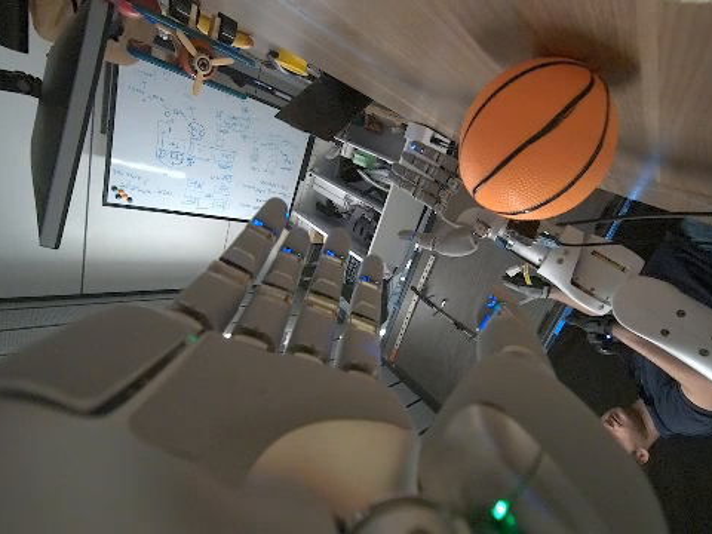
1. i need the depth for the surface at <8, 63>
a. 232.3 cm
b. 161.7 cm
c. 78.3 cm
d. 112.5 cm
b.
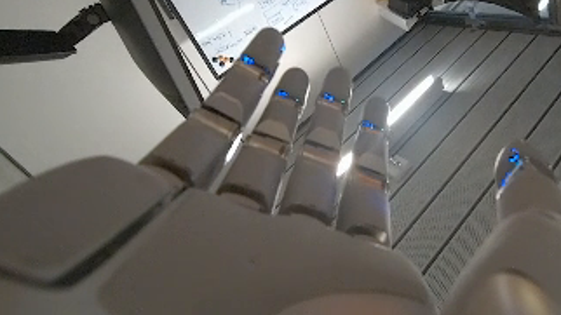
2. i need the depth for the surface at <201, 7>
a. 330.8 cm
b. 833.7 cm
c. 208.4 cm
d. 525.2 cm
c.
